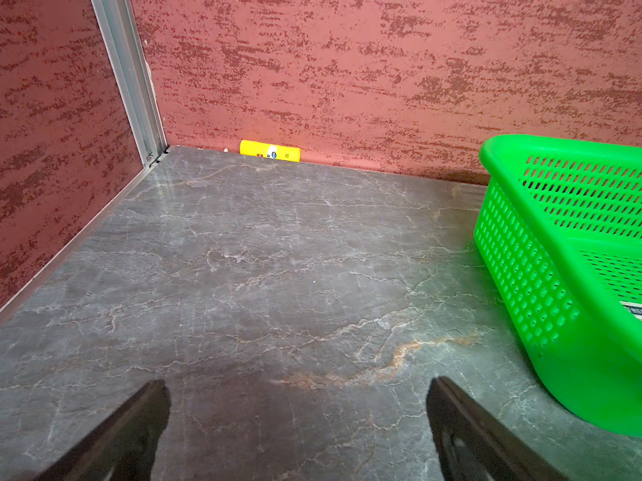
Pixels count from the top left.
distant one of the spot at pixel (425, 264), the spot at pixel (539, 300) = the spot at pixel (425, 264)
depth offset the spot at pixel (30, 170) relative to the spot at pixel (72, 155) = -4.7 centimetres
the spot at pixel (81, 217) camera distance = 32.1 centimetres
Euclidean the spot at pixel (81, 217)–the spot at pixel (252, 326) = 28.9 centimetres
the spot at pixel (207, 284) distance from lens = 23.6 centimetres
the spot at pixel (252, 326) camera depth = 21.5 centimetres
